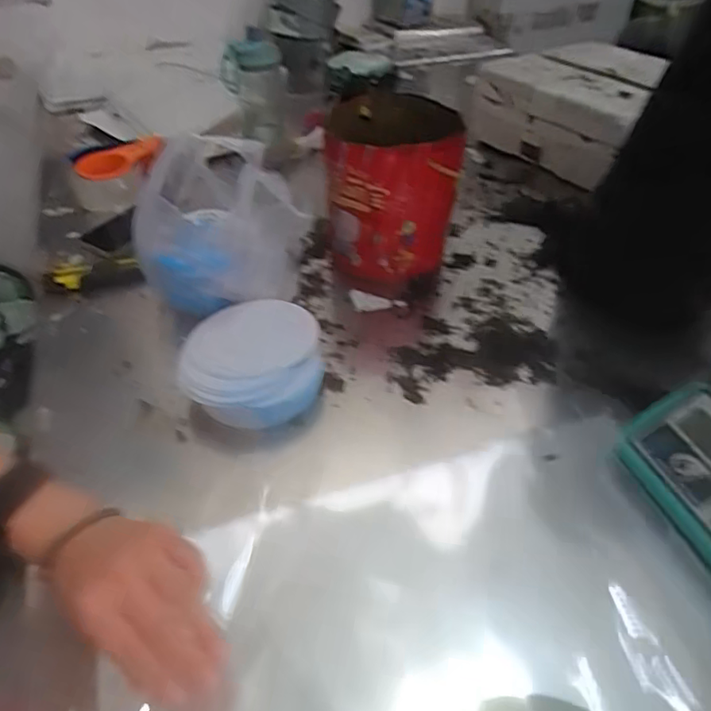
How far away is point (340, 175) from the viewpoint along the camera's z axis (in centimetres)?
66.0

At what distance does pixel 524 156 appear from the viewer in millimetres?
1001

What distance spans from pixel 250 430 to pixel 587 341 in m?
0.400

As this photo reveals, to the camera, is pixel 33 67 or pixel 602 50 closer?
pixel 602 50

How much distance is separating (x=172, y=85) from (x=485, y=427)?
101.6 centimetres

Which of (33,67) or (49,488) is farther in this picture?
(33,67)

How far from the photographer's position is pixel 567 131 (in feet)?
2.961

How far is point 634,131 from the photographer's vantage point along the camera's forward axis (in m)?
0.636

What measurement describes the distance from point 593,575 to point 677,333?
33.4 cm

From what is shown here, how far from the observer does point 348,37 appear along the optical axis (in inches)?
53.83

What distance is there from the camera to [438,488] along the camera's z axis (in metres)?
0.526

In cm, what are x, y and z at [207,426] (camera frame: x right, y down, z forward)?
(-14.9, 7.1, 57.1)

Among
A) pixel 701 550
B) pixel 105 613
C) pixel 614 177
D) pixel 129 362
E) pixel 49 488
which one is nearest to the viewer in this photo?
pixel 105 613

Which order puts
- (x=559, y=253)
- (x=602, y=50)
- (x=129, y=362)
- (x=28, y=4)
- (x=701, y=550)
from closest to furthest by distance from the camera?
(x=701, y=550), (x=129, y=362), (x=559, y=253), (x=602, y=50), (x=28, y=4)

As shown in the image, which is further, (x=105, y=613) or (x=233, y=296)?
(x=233, y=296)

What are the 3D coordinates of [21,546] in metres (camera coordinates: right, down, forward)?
(-0.220, 0.125, 0.372)

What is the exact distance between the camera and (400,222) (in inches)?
26.67

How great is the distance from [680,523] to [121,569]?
1.396 feet

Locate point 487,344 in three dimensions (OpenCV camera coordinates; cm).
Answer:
(15.5, -1.3, 66.2)

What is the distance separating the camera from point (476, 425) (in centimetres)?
56.8

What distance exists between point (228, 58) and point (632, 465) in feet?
2.329

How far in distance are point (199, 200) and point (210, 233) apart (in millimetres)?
95

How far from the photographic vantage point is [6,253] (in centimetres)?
148.0
